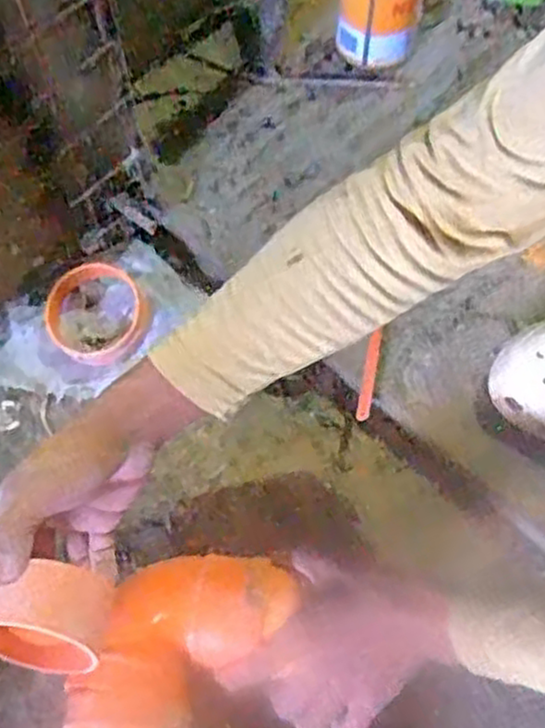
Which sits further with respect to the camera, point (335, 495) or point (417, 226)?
point (335, 495)

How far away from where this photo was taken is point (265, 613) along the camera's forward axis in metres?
0.50

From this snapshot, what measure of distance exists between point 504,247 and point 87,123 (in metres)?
0.38

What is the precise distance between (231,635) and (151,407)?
0.779 feet

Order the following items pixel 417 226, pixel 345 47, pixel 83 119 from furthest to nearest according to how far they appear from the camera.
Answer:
pixel 345 47 → pixel 83 119 → pixel 417 226

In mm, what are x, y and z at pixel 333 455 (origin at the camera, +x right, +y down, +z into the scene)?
(54, 82, 652)

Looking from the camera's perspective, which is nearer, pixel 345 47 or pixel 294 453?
pixel 294 453

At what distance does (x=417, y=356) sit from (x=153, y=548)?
284 mm

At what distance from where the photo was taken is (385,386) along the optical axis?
2.161 feet

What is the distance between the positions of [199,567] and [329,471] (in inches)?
6.30

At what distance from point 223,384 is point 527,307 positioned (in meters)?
0.31

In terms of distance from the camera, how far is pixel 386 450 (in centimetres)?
65.1

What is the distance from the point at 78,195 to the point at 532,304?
1.336 ft

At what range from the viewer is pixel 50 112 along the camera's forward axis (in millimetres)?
608

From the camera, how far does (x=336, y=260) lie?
445 millimetres

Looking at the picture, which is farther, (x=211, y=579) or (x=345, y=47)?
(x=345, y=47)

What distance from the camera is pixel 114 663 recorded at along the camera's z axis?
48.6 centimetres

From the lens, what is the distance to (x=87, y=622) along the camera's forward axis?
500 mm

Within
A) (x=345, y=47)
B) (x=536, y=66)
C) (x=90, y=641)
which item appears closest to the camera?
(x=536, y=66)

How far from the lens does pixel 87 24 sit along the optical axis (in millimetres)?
578

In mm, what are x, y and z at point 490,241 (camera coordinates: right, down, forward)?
(125, -70, 434)

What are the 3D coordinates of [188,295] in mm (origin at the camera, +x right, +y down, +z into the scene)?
(-80, -65, 711)

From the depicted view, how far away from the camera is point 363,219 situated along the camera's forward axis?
17.39 inches
